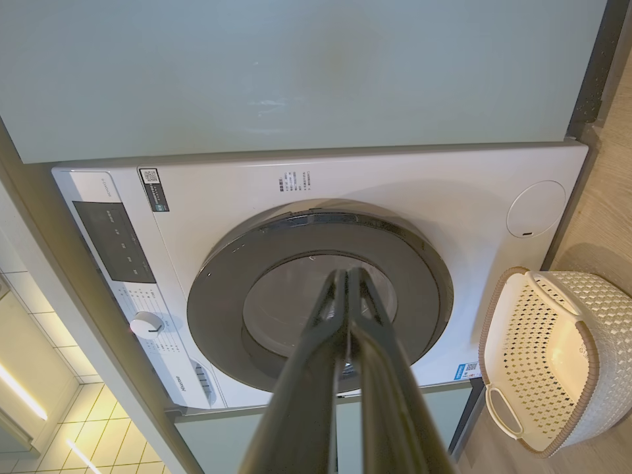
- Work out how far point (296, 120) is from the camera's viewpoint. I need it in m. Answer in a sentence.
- Measured from the camera, point (296, 120) is 0.444 meters away.
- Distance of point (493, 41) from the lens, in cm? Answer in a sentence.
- The camera sees point (493, 41) at a depth of 39.7 centimeters.
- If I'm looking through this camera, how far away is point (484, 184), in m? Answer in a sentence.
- The range from the camera to point (484, 184) is 0.504 meters.
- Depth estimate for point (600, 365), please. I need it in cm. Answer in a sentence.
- From the viewpoint of this photo, point (600, 365) is 36.1 centimeters away.
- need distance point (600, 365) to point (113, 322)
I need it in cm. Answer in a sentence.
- A straight line from point (600, 365) to point (113, 322) would be 78.8 centimeters long.
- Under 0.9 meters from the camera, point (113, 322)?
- yes
